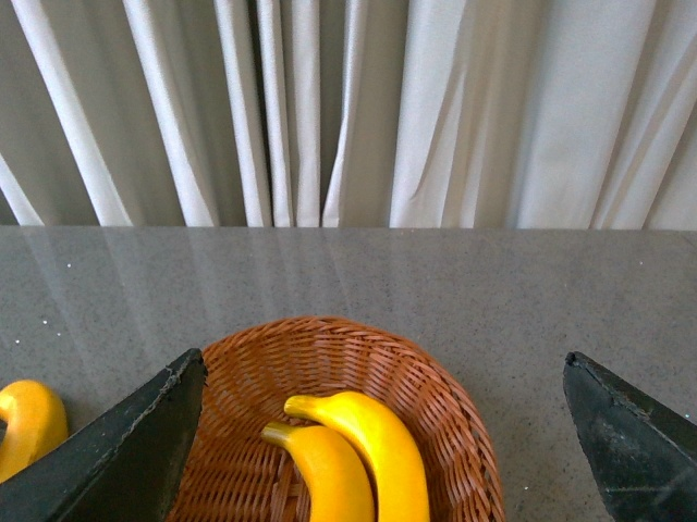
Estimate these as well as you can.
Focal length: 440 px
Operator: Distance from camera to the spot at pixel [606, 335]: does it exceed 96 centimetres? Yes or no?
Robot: No.
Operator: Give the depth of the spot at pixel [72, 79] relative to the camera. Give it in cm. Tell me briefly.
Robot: 53.9 centimetres or so.
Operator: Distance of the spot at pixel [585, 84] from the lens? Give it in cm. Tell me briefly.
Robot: About 49.6 centimetres.
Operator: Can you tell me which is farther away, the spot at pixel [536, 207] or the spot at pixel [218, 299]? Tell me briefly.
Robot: I think the spot at pixel [536, 207].
